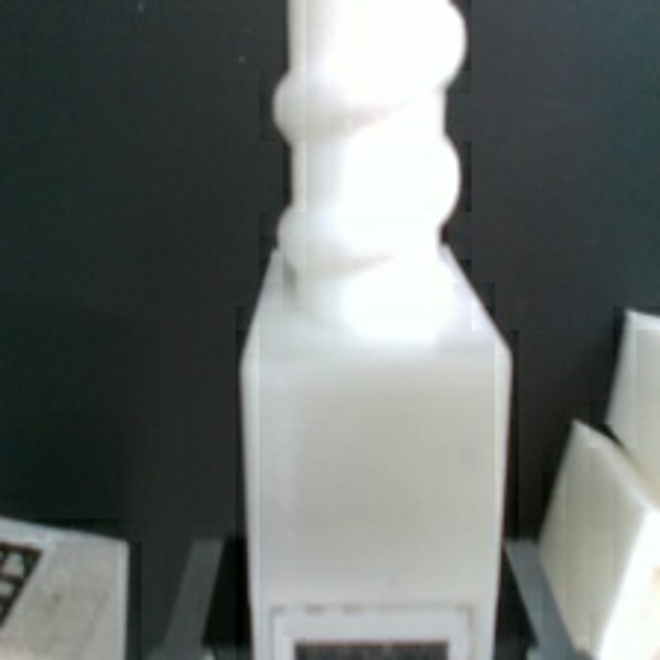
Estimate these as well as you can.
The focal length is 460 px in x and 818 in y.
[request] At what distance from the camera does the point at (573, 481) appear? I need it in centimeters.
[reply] It's 13 cm away.
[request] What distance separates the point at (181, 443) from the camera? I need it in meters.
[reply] The point at (181, 443) sits about 0.13 m away.
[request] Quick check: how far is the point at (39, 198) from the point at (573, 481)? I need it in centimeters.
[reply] ~15 cm
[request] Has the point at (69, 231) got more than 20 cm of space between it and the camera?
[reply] No
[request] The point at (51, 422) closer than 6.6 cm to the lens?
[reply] No
